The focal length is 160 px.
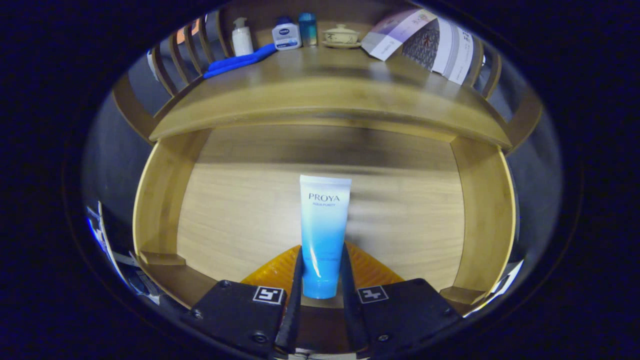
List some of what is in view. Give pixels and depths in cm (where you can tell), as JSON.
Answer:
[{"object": "blue can", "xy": [308, 29]}, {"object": "blue cloth", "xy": [240, 61]}, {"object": "saucer", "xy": [341, 45]}, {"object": "white pump bottle", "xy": [242, 37]}, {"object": "white-and-blue jar", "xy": [286, 35]}, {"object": "white-to-blue cosmetic tube", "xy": [324, 225], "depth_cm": 12.2}]

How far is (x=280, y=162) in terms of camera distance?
0.224 m

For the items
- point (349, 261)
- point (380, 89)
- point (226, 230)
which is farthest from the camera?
point (226, 230)

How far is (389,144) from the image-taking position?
0.227 metres

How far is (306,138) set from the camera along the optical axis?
0.239m

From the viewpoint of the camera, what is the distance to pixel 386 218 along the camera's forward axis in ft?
0.600

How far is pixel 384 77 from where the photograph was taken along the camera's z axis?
0.463ft

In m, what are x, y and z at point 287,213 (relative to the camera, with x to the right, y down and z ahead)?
(-0.046, 0.045, 0.194)

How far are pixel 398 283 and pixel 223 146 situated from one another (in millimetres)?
319

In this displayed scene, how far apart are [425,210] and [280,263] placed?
0.188 meters

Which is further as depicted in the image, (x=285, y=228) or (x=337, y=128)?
(x=337, y=128)

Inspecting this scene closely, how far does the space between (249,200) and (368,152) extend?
0.605 feet

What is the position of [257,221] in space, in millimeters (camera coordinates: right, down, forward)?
(-87, 59, 190)

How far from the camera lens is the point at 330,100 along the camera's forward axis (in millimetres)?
118

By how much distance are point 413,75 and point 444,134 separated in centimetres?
12.7

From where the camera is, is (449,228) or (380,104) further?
(449,228)

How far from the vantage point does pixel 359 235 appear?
0.577 ft

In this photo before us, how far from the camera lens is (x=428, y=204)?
0.185 metres
